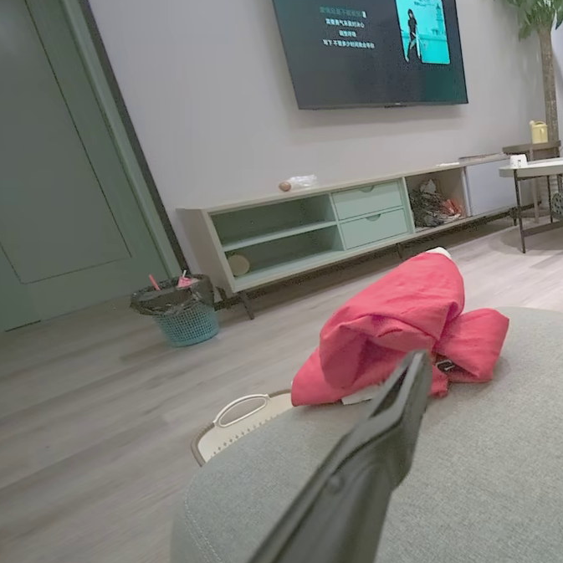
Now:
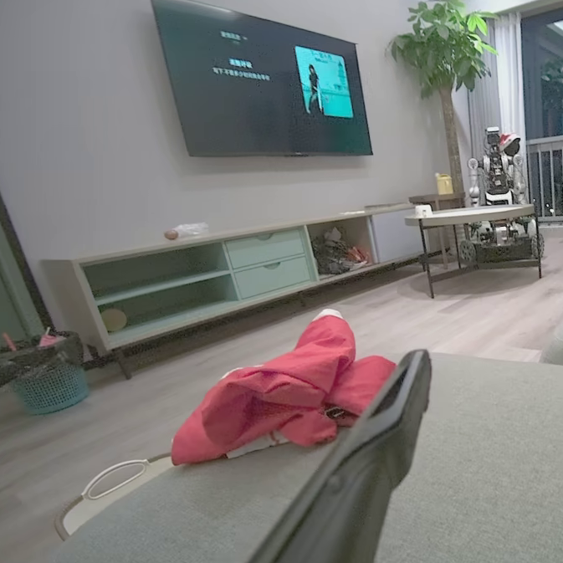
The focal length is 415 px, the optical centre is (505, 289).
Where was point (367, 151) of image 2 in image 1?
[463, 99]
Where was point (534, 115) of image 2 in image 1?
out of view
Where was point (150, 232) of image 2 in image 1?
[266, 184]
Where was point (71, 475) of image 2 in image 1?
[208, 399]
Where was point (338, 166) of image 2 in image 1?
[433, 116]
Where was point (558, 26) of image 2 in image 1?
out of view
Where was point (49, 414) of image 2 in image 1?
[190, 345]
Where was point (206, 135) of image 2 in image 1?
[313, 88]
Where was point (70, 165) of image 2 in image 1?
[197, 121]
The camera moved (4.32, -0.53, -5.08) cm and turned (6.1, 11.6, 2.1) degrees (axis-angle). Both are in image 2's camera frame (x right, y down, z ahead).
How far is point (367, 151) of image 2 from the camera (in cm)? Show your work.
In image 1: (463, 99)
Lens distortion: small
With the camera's turn undone = (463, 99) rotated by (-6.1, -11.6, -2.1) degrees = (372, 147)
Disparity in x = 372 - 367 = 5 px, too small to triangulate
Estimated depth: about 271.2 cm
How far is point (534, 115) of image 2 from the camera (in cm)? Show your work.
In image 1: out of view, so can't triangulate
Estimated depth: about 373.9 cm
